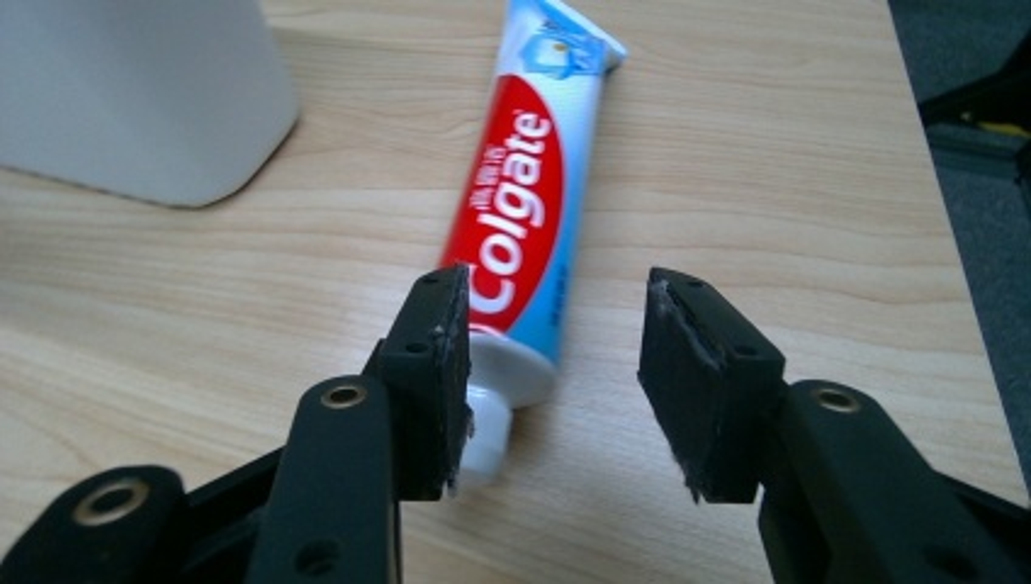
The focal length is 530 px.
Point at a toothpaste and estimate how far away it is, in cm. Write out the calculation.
Position in the image: (516, 217)
Opposite edges: (452, 229), (571, 255)
Size in pixels = sqrt((571 - 452)**2 + (255 - 229)**2) = 122 px
Physical size ~ 3.2 cm
Distance from the camera = focal length * physical size / size in pixels = 530 * 3.2 / 122 = 13.9 cm
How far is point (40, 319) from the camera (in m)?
0.17
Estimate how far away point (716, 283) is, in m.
0.17
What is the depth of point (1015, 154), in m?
1.07
